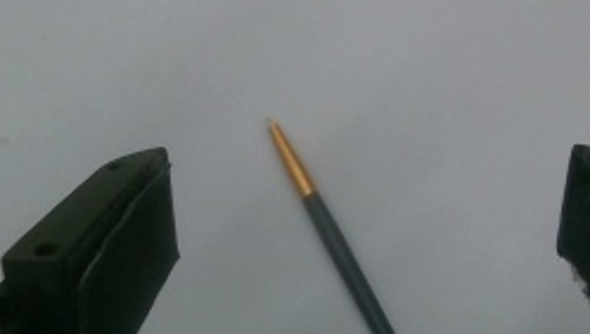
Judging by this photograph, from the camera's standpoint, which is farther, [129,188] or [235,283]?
[235,283]

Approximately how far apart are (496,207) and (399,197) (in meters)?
0.038

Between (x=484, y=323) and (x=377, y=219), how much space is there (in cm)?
5.3

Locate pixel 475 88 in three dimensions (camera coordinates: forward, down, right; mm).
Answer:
(221, -34, 79)

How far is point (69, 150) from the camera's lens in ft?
0.739

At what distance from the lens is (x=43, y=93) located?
0.239m

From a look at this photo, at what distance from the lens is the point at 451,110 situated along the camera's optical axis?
21.8 centimetres

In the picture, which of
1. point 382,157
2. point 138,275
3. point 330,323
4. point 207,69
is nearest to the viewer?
point 138,275

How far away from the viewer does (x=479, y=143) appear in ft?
0.689

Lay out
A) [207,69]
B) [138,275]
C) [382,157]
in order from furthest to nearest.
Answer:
[207,69] → [382,157] → [138,275]

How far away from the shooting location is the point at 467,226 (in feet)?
0.643

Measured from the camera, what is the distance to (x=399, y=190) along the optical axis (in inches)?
8.06

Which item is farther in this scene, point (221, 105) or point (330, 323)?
point (221, 105)

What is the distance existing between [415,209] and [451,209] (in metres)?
0.014

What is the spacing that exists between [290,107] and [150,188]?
0.454ft

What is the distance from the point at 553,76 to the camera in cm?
22.0

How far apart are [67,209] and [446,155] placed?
16.3 centimetres

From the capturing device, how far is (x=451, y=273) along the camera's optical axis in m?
0.189

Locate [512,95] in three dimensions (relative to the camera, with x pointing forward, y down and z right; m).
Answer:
(0.218, -0.031, 0.095)

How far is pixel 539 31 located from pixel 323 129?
0.112 m

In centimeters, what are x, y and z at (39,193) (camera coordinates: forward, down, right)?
(21.8, 1.1, -10.6)

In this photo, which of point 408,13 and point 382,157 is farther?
point 408,13

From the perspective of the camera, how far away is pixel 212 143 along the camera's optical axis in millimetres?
221
